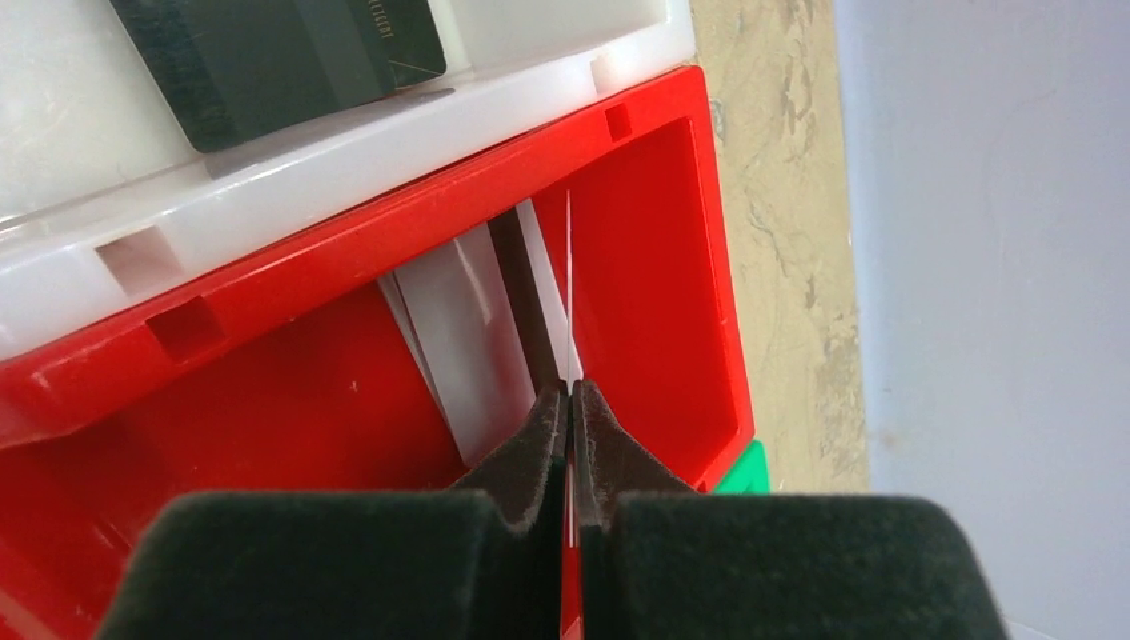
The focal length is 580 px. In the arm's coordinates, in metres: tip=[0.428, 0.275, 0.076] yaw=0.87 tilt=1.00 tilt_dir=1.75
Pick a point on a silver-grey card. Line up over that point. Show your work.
Silver-grey card: at (460, 334)
Spot straight below the gripper: (450, 354)
Error right in the image ≈ 0.003 m
Error up in the image ≈ 0.007 m
Image right, in the arm's axes = (cos(yaw), sin(yaw)) = (cos(0.87), sin(0.87)) = (0.645, 0.764)
Image up, in the arm's axes = (-sin(yaw), cos(yaw)) = (-0.764, 0.645)
Move = error right × image right + error up × image up = 0.003 × (0.645, 0.764) + 0.007 × (-0.764, 0.645) = (-0.003, 0.007) m
Goal = tip + move = (0.428, 0.275) + (-0.003, 0.007) = (0.425, 0.282) m
Length of the move = √((-0.003)² + 0.007²) = 0.008 m
Already lined up (within 0.02 m)? 0.008 < 0.02, so yes
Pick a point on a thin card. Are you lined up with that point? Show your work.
Thin card: at (569, 300)
Spot straight below the gripper: (450, 354)
Error right in the image ≈ 0.044 m
Error up in the image ≈ 0.014 m
Image right, in the arm's axes = (cos(yaw), sin(yaw)) = (cos(0.87), sin(0.87)) = (0.645, 0.764)
Image up, in the arm's axes = (-sin(yaw), cos(yaw)) = (-0.764, 0.645)
Move = error right × image right + error up × image up = 0.044 × (0.645, 0.764) + 0.014 × (-0.764, 0.645) = (0.018, 0.043) m
Goal = tip + move = (0.428, 0.275) + (0.018, 0.043) = (0.446, 0.318) m
Length of the move = √(0.018² + 0.043²) = 0.047 m
Lined up (within 0.02 m)? 0.047 ≥ 0.02, so no
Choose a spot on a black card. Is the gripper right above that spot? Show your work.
Black card: at (280, 54)
Spot straight below the gripper: (450, 354)
Error right in the image ≈ -0.047 m
Error up in the image ≈ 0.082 m
Image right, in the arm's axes = (cos(yaw), sin(yaw)) = (cos(0.87), sin(0.87)) = (0.645, 0.764)
Image up, in the arm's axes = (-sin(yaw), cos(yaw)) = (-0.764, 0.645)
Move = error right × image right + error up × image up = -0.047 × (0.645, 0.764) + 0.082 × (-0.764, 0.645) = (-0.093, 0.017) m
Goal = tip + move = (0.428, 0.275) + (-0.093, 0.017) = (0.335, 0.292) m
Length of the move = √((-0.093)² + 0.017²) = 0.095 m
Lined up (within 0.02 m)? 0.095 ≥ 0.02, so no
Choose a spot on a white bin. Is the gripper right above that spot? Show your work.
White bin: at (333, 174)
Spot straight below the gripper: (450, 354)
Error right in the image ≈ -0.064 m
Error up in the image ≈ 0.051 m
Image right, in the arm's axes = (cos(yaw), sin(yaw)) = (cos(0.87), sin(0.87)) = (0.645, 0.764)
Image up, in the arm's axes = (-sin(yaw), cos(yaw)) = (-0.764, 0.645)
Move = error right × image right + error up × image up = -0.064 × (0.645, 0.764) + 0.051 × (-0.764, 0.645) = (-0.080, -0.016) m
Goal = tip + move = (0.428, 0.275) + (-0.080, -0.016) = (0.348, 0.259) m
Length of the move = √((-0.080)² + (-0.016)²) = 0.082 m
Lined up (within 0.02 m)? 0.082 ≥ 0.02, so no
